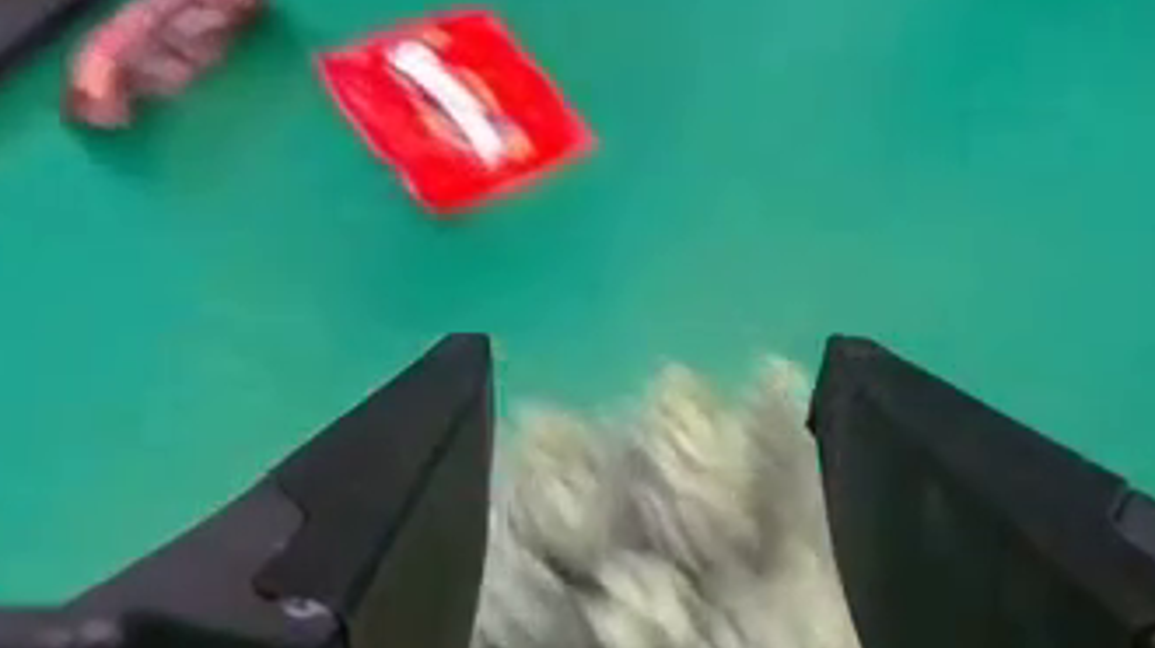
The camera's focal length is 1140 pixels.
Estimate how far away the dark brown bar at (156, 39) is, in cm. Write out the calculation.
Physical span ≈ 3.4 cm
Opposite edges: (130, 5), (187, 81)
Span in the image = √((187 - 130)² + (81 - 5)²) = 95 px
Depth = focal length × physical span / span in the image = 1140 × 3.4 / 95 = 40.8 cm
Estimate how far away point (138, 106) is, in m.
0.421
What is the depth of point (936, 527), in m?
0.075
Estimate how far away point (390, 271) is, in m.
0.388
